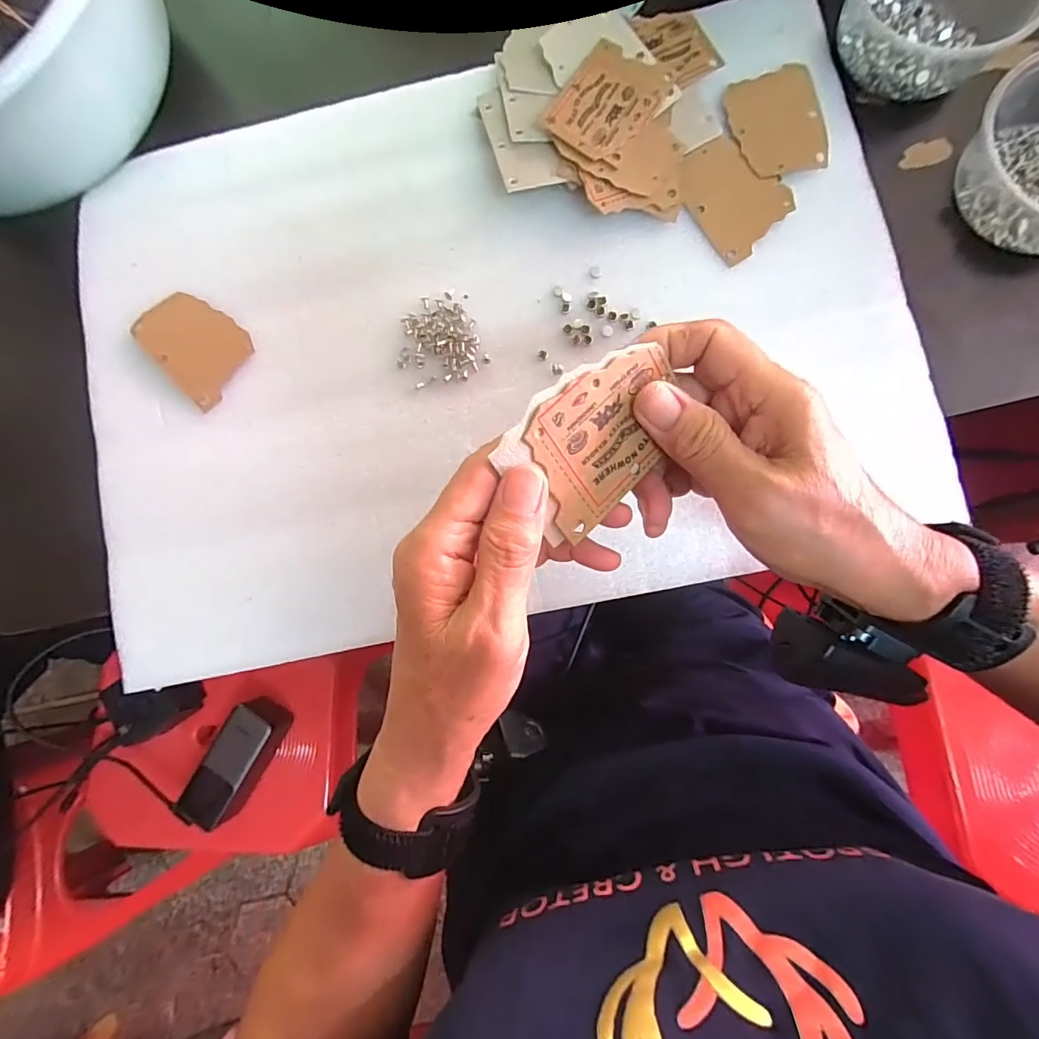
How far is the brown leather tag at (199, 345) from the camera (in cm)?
31.6
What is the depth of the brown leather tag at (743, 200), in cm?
30.4
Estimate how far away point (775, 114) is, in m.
0.304
